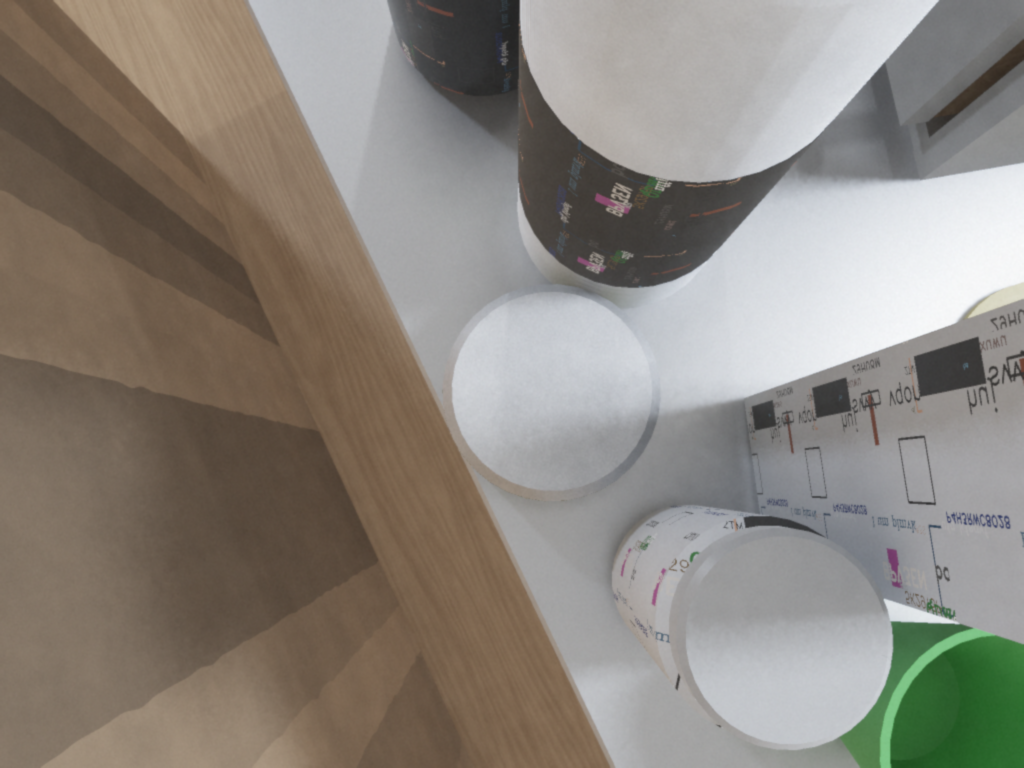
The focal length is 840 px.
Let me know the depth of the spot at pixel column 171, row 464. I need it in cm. 58.3 centimetres
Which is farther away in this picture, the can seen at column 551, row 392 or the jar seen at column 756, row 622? the can
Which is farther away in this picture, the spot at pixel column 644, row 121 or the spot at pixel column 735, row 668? the spot at pixel column 735, row 668
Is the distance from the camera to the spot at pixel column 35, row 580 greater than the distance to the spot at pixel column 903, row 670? yes
